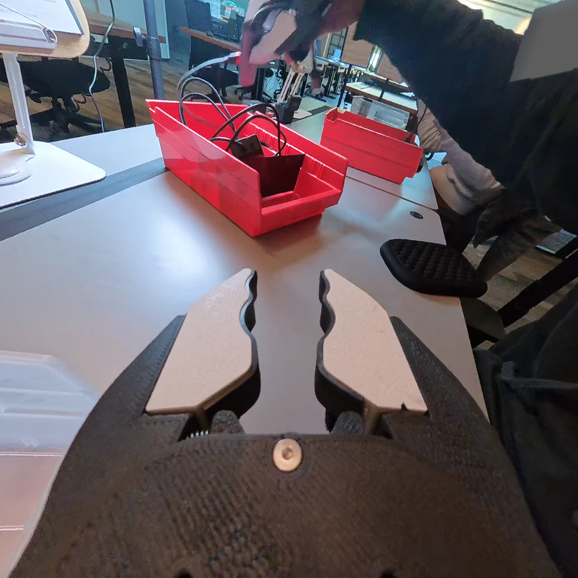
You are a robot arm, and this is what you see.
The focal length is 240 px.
Is the spot at pixel (79,167) more than 0.18 m from where the picture was taken?
[A] Yes [B] No
=> [A] Yes
Is it the spot at pixel (60,446) or the spot at pixel (66,235) that's closer to the camera?
[A] the spot at pixel (60,446) [B] the spot at pixel (66,235)
=> [A] the spot at pixel (60,446)
How far off is the spot at pixel (164,222) from the spot at pixel (79,167)?
[A] 0.099 m [B] 0.190 m [C] 0.052 m [D] 0.027 m
=> [B] 0.190 m
Estimate the distance from the camera to the spot at pixel (537,186).
[A] 0.218 m [B] 0.327 m
=> [B] 0.327 m
Compared with the spot at pixel (102,32), is the spot at pixel (164,222) closer to the camera?
[A] No [B] Yes
=> [B] Yes
What's the camera's distance to the spot at pixel (95,313)?
[A] 0.235 m [B] 0.152 m
=> [A] 0.235 m
